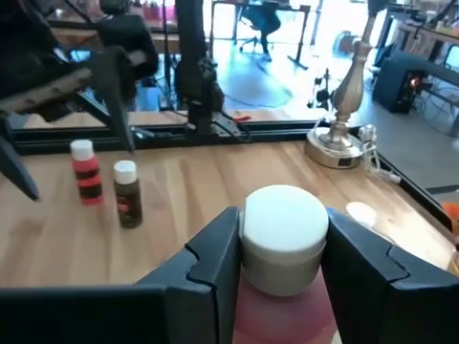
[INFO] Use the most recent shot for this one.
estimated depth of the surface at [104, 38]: 0.244 m.
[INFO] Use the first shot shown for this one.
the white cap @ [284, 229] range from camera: 0.087 m.
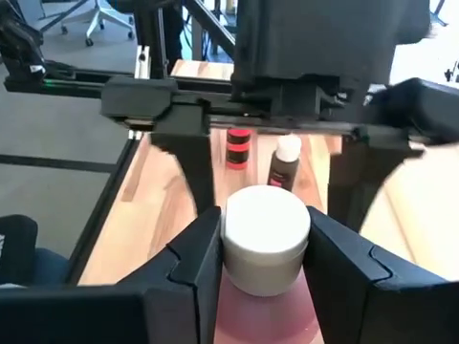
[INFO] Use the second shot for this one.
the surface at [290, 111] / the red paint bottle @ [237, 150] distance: 0.287 m.
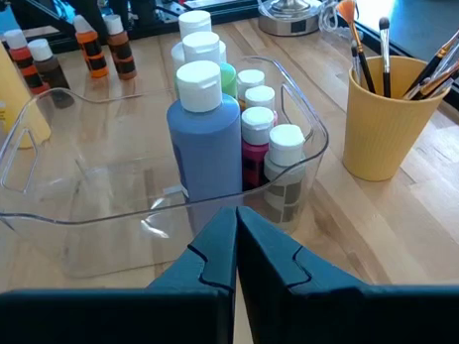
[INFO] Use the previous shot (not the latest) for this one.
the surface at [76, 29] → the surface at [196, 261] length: 3.474 m.
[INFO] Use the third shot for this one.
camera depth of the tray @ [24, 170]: 0.390 m.
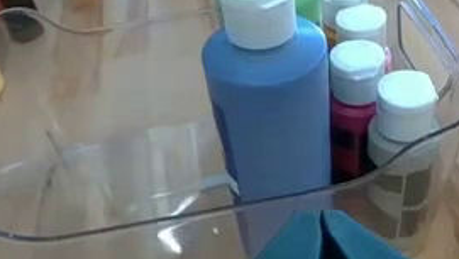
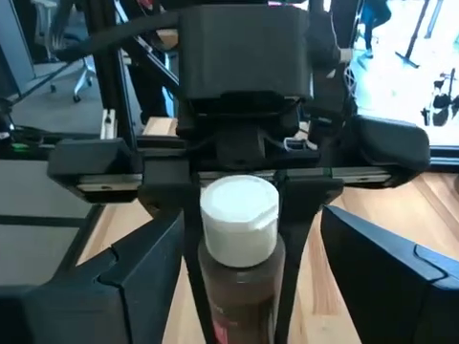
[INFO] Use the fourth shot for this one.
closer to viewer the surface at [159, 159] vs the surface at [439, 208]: The surface at [439, 208].
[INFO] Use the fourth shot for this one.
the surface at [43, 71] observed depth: 0.484 m.
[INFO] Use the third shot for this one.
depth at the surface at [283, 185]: 0.239 m.
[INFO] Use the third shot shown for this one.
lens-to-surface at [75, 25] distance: 0.511 m.
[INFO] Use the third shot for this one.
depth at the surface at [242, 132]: 0.266 m.
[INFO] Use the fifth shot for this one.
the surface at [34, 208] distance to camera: 1.672 m.
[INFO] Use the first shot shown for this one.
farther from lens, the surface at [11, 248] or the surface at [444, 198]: The surface at [444, 198].
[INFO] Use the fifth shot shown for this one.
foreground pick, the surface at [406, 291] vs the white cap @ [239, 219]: The surface at [406, 291].
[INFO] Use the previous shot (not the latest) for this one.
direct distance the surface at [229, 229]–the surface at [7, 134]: 0.256 m.
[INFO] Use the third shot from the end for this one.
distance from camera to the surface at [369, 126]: 0.299 m.
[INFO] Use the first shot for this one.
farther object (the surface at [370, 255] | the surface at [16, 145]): The surface at [16, 145].
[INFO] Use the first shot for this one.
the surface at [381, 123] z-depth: 2.917 m.
